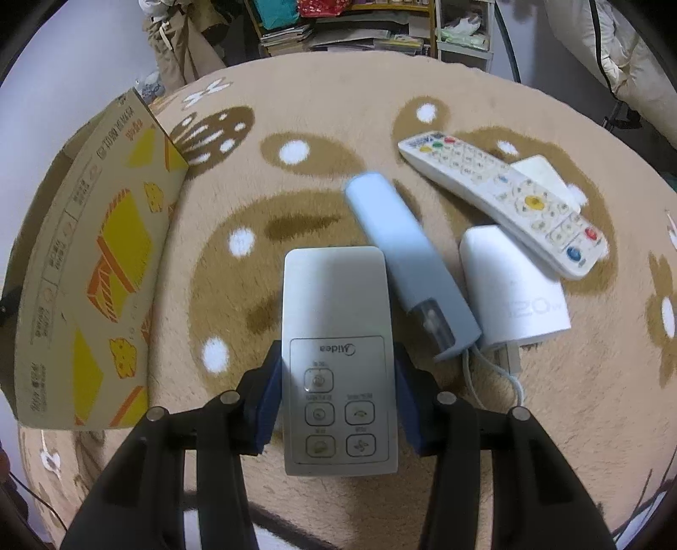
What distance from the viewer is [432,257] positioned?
119 mm

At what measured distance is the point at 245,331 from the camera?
0.144m

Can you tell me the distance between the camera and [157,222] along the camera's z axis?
0.561 ft

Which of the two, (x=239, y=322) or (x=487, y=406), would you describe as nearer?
(x=487, y=406)

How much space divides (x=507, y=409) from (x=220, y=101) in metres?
0.416

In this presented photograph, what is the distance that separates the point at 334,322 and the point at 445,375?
0.063m

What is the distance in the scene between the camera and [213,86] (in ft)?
0.983

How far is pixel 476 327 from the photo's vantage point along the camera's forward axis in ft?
0.340

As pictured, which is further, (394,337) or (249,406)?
(394,337)

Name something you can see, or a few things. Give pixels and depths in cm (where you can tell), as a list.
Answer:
- long white remote (503, 198): 10.7 cm
- white Midea remote (338, 360): 10.4 cm
- box (85, 262)
- white charger (512, 288): 10.2 cm

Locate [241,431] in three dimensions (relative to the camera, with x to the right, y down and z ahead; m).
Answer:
(-0.029, 0.046, 0.067)

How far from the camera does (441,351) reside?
4.12 inches

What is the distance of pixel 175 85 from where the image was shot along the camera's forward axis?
2.353 feet

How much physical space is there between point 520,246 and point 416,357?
7.9cm

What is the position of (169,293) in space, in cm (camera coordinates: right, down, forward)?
(-12.1, 0.9, 16.2)

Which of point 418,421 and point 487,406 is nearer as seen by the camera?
point 418,421

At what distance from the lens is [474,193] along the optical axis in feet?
0.377

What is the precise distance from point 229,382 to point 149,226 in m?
0.134
